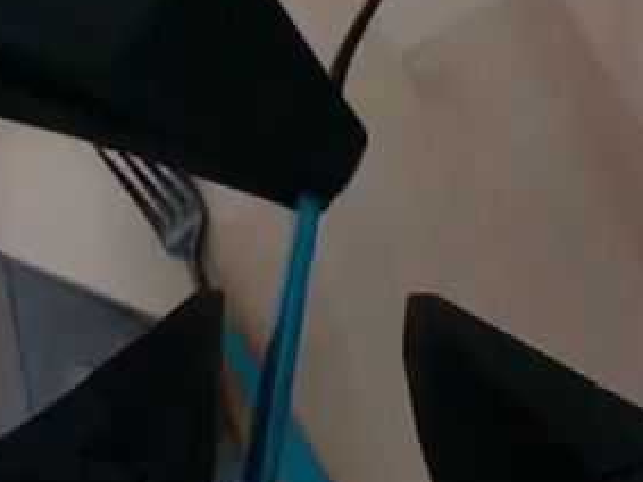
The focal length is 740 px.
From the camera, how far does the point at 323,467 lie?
20.4 cm

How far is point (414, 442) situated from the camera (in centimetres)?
19.2

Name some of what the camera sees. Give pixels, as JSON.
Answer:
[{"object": "thin blue-handled metal fork", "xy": [303, 253]}]

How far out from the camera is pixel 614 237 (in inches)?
6.99

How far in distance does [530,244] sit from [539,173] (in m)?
0.018

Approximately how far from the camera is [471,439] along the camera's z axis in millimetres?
85

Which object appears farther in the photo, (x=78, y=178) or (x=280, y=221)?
(x=78, y=178)

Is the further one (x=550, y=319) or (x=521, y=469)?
(x=550, y=319)

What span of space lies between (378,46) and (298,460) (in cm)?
12.4

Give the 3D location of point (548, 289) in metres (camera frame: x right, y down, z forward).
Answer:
(0.054, 0.012, 0.183)

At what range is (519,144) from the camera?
0.195 m

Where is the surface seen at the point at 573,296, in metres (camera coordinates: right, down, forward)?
(0.059, 0.013, 0.180)

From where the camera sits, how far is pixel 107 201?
10.82 inches

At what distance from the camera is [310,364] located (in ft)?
0.699

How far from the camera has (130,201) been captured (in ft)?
0.881

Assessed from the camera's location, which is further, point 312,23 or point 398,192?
point 312,23

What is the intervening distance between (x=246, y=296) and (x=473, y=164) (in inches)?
3.16

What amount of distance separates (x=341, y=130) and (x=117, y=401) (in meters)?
0.053
